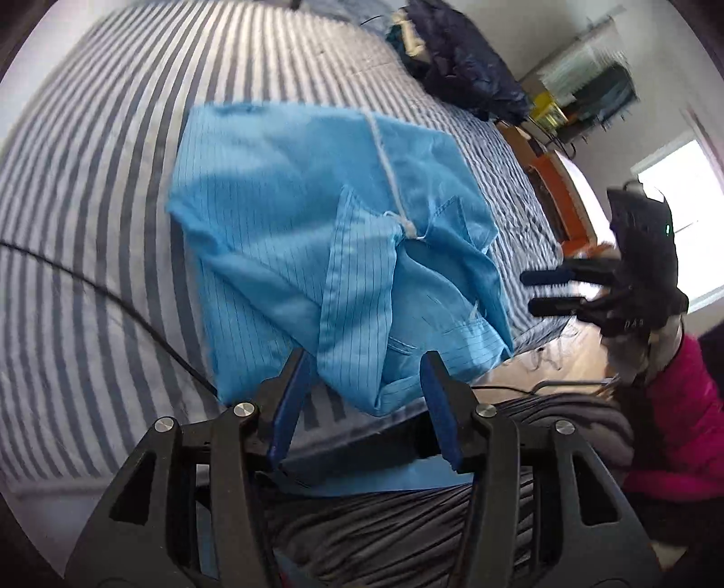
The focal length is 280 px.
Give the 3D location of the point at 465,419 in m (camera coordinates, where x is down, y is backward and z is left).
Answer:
(0.039, -0.072, -0.030)

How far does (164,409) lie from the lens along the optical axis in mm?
137

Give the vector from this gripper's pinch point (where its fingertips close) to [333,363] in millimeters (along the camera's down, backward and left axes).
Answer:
(13, -38, 18)

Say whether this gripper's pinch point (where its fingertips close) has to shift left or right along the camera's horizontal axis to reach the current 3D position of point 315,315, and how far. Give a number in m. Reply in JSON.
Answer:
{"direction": "left", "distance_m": 0.031}

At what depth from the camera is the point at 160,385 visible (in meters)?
0.142

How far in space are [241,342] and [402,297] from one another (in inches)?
4.84

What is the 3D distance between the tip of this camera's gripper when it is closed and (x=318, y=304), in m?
0.065

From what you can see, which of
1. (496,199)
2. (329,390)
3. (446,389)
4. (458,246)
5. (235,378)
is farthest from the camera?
(496,199)

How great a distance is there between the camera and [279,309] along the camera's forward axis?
0.176 metres

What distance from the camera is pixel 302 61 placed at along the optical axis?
0.320 m

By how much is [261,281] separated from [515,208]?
44.1 centimetres

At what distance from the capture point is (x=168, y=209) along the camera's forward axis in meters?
0.157

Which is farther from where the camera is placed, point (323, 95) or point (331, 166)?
point (323, 95)

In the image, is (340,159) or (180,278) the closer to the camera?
(180,278)

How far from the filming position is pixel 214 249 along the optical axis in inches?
6.60

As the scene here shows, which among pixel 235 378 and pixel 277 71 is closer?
pixel 235 378

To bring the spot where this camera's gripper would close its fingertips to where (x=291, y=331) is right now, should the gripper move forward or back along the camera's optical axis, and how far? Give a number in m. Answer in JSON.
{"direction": "forward", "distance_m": 0.045}

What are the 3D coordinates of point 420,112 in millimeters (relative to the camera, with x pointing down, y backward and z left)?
(-302, -411, -99)

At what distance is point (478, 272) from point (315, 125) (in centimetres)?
21.5

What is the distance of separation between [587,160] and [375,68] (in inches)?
131.01

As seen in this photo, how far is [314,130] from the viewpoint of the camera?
0.235 metres

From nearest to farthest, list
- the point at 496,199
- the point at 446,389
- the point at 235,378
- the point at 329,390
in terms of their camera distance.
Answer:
the point at 446,389 < the point at 235,378 < the point at 329,390 < the point at 496,199

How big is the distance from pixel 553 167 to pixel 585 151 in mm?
1663

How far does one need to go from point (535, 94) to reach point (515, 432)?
2.623 meters

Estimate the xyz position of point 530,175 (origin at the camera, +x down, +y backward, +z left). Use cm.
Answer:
(-79.6, -163.3, -120.0)

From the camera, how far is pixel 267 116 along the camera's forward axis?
0.214m

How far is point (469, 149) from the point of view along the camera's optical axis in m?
0.431
